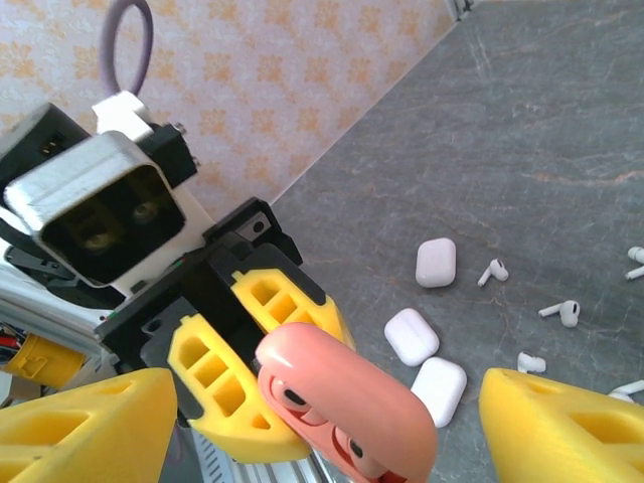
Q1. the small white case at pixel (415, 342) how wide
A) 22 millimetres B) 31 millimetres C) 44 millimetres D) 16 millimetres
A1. C) 44 millimetres

